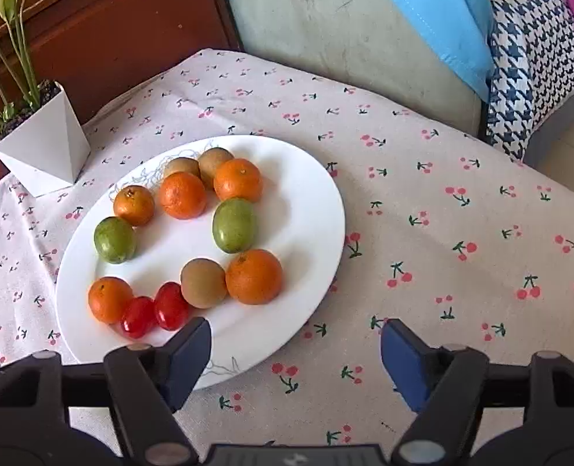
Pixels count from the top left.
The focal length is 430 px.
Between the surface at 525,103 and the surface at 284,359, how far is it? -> 33.1 cm.
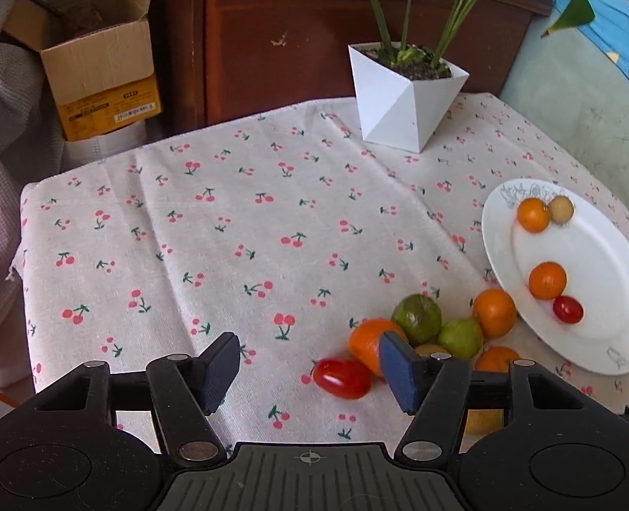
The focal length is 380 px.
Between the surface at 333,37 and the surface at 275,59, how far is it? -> 5.8 cm.
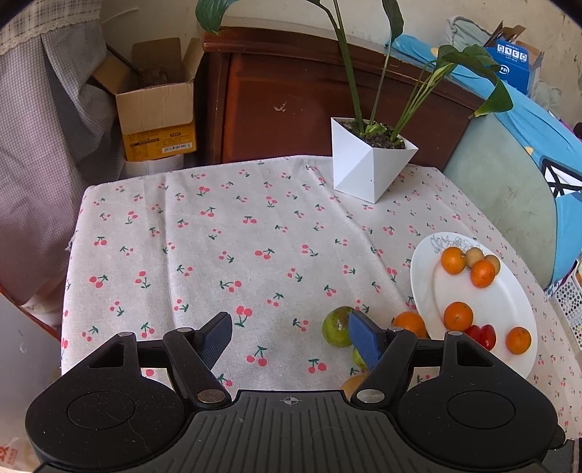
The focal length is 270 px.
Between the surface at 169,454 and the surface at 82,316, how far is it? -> 18.2 cm.
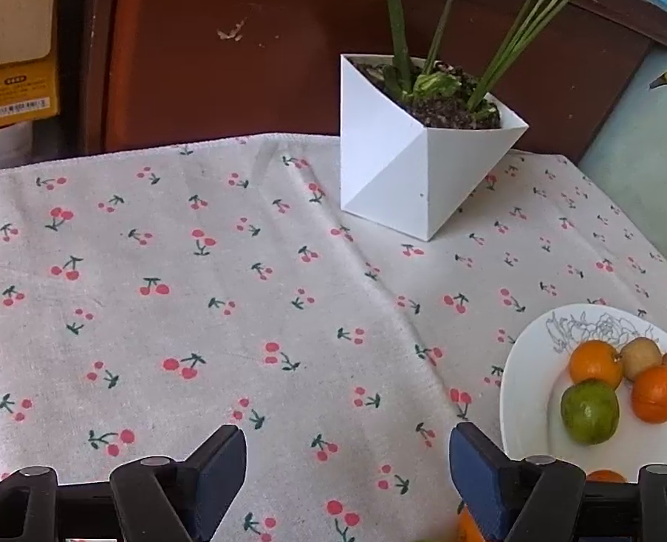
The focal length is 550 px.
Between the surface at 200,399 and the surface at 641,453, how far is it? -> 22.3 cm.
